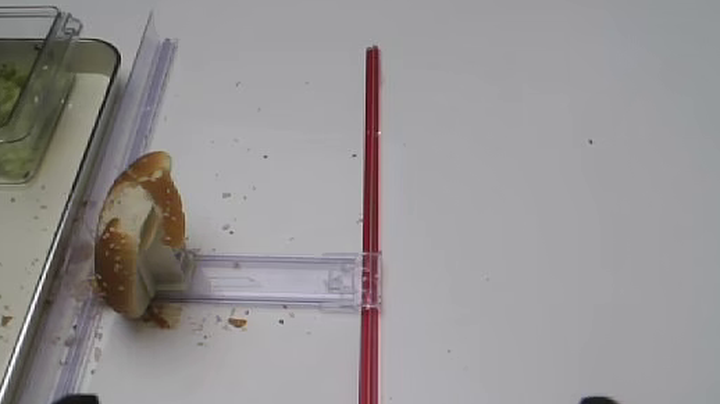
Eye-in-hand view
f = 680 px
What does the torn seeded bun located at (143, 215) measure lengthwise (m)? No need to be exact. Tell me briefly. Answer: Approximately 0.09 m.
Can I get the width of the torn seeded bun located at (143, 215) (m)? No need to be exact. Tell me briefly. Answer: Around 0.05 m, I'd say.
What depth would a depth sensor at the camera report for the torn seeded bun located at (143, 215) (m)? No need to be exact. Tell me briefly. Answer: Depth: 0.34 m.
